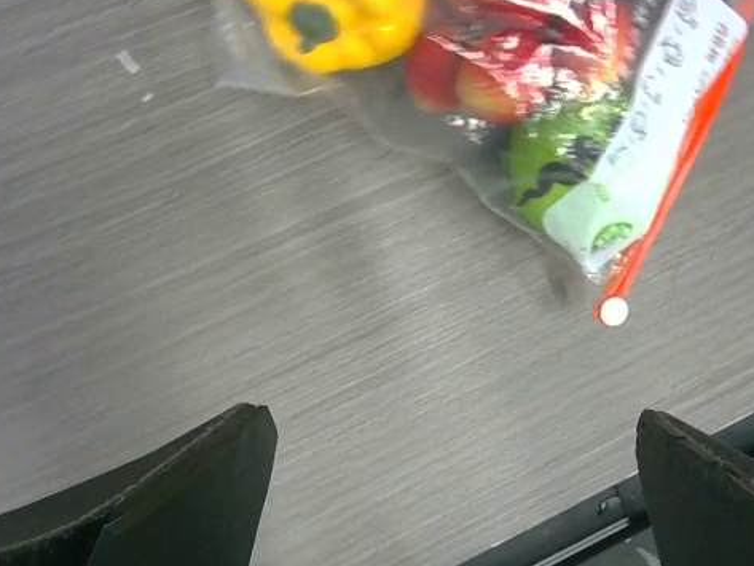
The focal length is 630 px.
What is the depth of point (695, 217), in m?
0.39
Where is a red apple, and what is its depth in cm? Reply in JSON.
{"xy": [506, 74], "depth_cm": 26.3}
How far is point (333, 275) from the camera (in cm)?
34.4
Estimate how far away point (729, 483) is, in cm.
9.8
